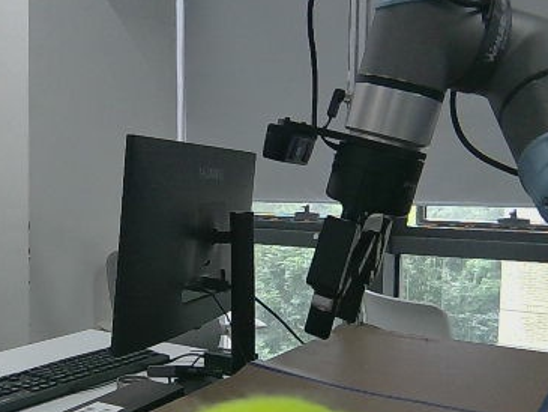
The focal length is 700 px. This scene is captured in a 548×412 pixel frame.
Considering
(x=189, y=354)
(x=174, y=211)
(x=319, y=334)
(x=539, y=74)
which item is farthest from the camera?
(x=189, y=354)

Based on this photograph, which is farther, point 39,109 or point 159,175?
point 39,109

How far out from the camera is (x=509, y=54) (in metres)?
0.555

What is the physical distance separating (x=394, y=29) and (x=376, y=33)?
0.058 feet

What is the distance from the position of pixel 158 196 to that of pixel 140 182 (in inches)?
2.26

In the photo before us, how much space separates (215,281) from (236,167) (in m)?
0.231

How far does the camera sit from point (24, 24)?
88.80 inches

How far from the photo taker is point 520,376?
42.21 inches

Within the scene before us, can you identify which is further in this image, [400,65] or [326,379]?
[326,379]

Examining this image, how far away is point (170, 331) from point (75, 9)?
5.620ft

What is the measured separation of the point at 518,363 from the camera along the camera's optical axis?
115.2cm

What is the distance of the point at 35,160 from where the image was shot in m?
2.307

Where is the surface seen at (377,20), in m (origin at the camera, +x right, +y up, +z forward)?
(0.082, 0.148, 0.575)

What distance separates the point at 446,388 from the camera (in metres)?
0.994

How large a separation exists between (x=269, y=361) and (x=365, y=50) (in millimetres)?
641

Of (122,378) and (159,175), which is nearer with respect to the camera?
(159,175)

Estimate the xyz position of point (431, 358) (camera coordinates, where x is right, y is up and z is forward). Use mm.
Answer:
(253, -247, 1151)

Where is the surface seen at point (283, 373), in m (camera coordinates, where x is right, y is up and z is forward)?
(0.013, -0.249, 1.033)

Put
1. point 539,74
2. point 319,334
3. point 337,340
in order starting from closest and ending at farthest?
point 539,74
point 319,334
point 337,340

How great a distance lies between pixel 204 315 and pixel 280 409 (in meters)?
1.126

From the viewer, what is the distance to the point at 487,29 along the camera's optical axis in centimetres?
55.5

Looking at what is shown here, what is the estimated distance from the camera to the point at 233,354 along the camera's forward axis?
1.200 m

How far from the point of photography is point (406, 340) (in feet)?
4.193
